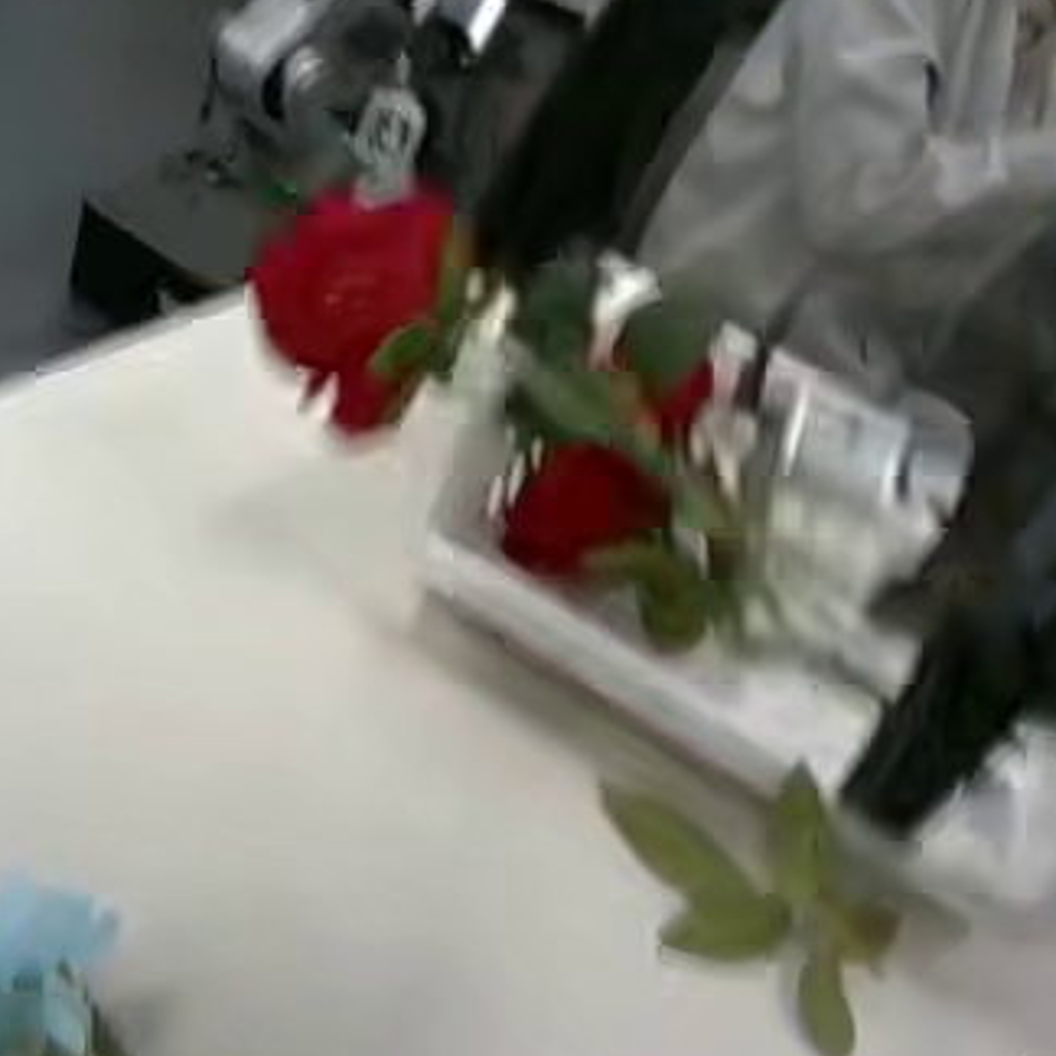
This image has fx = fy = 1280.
<question>Is the red rose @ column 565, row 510 narrow enough to fit in the gripper, which opens to 5 inches?
A: No
B: Yes</question>
<answer>B</answer>
<question>If you start at the leaf sprig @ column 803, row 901 and move toward the red rose in the picture, do you go down or up?
A: up
B: down</question>
<answer>A</answer>
<question>left or right: which way does the leaf sprig go to reach the red rose?
A: left
B: right</question>
<answer>A</answer>
